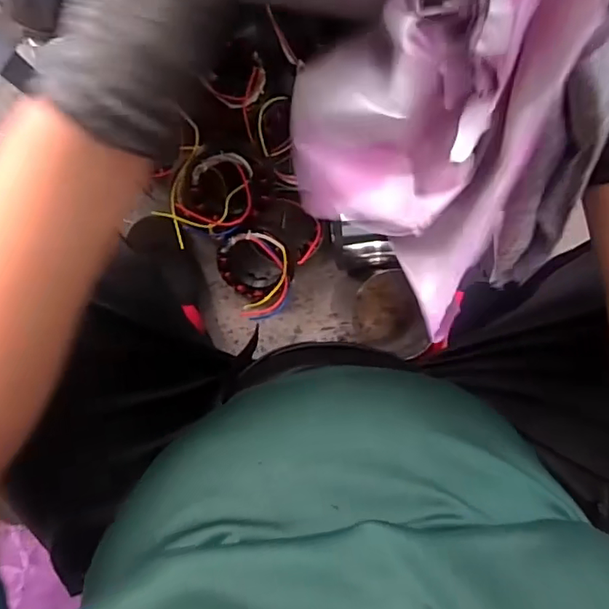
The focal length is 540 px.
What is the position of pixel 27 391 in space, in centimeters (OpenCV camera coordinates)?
(-16.0, 5.0, 31.1)

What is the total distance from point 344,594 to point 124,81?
26.1cm

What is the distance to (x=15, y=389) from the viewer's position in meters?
0.304

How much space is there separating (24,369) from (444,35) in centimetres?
29.8

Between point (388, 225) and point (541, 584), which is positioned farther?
point (388, 225)

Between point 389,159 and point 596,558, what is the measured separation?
248 mm

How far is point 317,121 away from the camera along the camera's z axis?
318 millimetres

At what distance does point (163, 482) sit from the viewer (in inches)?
14.32

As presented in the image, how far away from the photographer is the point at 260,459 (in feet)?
1.134

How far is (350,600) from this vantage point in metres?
0.260

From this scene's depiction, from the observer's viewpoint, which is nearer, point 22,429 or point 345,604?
point 345,604

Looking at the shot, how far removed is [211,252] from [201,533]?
55.9cm

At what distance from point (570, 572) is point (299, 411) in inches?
7.11

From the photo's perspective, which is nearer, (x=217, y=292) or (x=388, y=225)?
(x=388, y=225)

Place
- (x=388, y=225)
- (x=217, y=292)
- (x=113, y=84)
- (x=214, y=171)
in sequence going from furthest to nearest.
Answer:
(x=217, y=292)
(x=214, y=171)
(x=388, y=225)
(x=113, y=84)

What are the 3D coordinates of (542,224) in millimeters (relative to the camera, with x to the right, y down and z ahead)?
(116, -39, 264)

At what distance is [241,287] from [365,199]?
0.502 m

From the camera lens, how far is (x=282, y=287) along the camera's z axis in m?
0.780

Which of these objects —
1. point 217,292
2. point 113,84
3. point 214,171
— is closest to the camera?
point 113,84

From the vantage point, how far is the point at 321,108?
317 mm

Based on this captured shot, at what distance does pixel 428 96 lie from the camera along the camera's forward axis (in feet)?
1.008

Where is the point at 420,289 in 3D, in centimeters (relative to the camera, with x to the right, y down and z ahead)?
(7.1, -0.9, 33.2)

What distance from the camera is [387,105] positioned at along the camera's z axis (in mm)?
300
